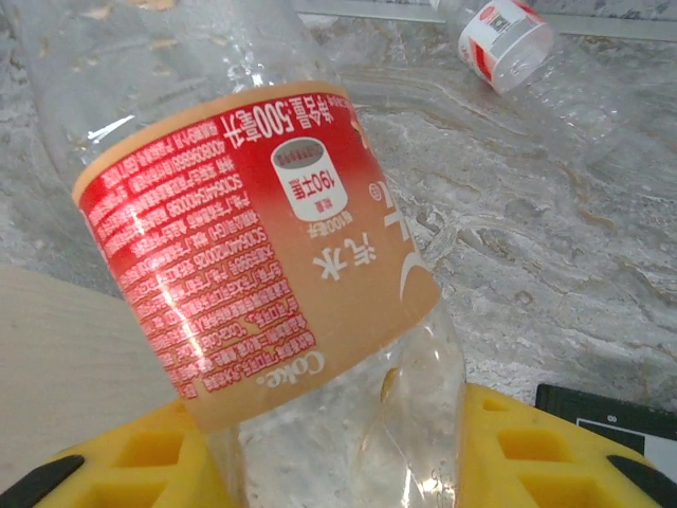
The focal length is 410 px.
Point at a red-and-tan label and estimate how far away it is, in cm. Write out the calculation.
Pixel: (245, 221)
Edges: (192, 109), (325, 382)
Span in pixels = sqrt((325 - 192)^2 + (382 - 109)^2) = 304 px
True span: about 4.8 cm
Distance from the camera = focal length * true span / span in pixels = 410 * 4.8 / 304 = 6.5 cm
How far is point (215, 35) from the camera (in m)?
0.07
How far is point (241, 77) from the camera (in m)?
0.07
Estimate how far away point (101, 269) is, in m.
0.44
